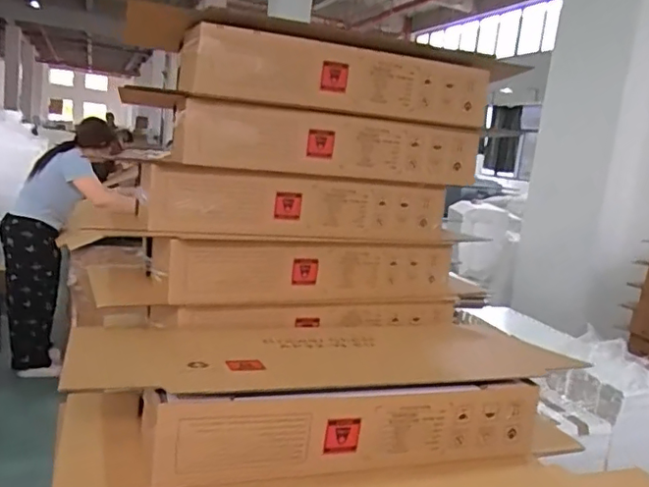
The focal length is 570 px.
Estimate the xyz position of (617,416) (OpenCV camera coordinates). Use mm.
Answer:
(1204, 713, 2358)

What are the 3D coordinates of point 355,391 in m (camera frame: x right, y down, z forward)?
(0.068, 0.320, 1.241)

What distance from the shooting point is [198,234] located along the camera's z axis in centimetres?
171.1

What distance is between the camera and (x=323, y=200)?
1.72 metres

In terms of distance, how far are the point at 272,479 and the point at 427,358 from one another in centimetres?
68.0

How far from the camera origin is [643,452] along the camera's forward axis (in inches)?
95.07

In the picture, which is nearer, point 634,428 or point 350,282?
point 350,282

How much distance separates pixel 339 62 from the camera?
1.67 m

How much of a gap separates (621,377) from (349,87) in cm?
167.9

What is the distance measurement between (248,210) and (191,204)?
16.8 cm

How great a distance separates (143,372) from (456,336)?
0.97 m

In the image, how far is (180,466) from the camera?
1.13m

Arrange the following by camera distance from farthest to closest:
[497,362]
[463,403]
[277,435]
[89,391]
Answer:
[497,362] → [89,391] → [463,403] → [277,435]

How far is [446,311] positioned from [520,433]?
585 mm

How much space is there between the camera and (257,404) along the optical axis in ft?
3.86

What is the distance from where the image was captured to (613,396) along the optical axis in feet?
7.67

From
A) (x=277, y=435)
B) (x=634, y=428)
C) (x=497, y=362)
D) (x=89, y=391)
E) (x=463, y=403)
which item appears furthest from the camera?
(x=634, y=428)

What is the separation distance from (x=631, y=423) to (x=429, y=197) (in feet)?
4.57

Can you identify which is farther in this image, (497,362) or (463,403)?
(497,362)

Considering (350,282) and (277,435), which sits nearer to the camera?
(277,435)

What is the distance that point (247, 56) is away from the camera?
1627 millimetres

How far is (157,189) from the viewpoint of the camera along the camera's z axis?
165.9 cm

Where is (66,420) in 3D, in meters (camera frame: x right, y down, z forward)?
(-0.664, 0.456, 1.473)
